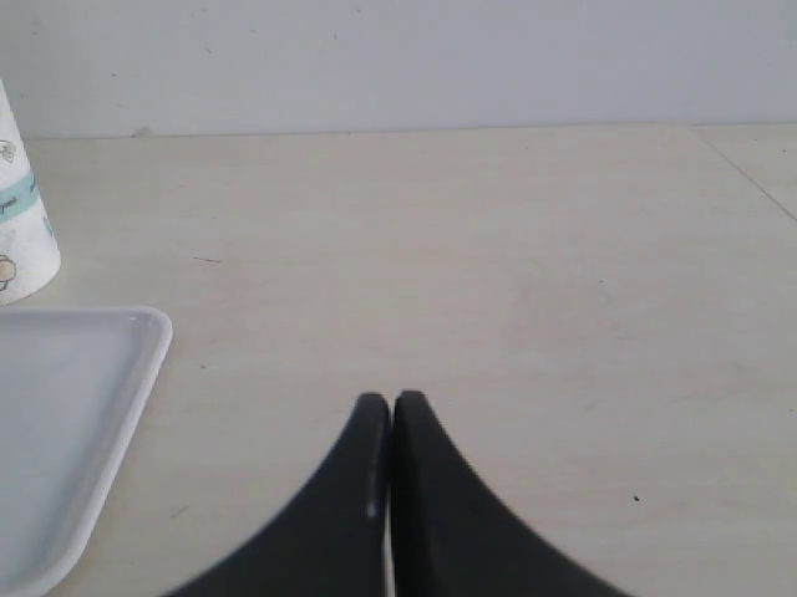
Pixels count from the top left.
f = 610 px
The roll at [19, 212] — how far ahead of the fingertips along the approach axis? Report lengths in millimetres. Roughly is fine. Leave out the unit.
293
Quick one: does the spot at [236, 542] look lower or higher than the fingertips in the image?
lower
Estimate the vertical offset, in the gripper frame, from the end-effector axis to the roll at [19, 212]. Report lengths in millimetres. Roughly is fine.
down: 32
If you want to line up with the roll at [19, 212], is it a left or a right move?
left
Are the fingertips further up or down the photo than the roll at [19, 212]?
down
